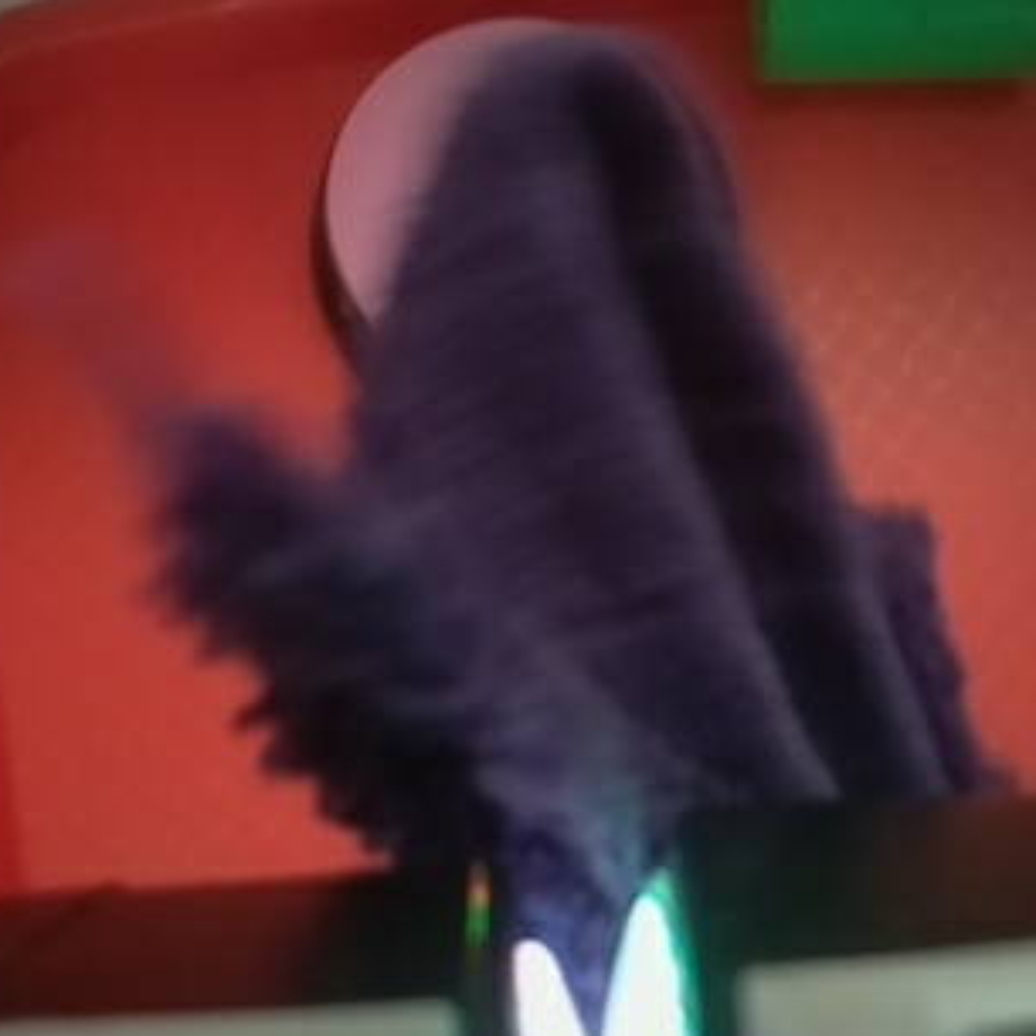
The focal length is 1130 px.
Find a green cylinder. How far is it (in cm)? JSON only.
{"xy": [918, 5], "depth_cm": 22.6}
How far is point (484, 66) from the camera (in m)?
0.212
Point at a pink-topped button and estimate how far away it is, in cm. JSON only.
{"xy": [399, 168], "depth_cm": 21.1}
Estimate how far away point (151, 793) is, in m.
0.236
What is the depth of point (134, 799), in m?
0.236
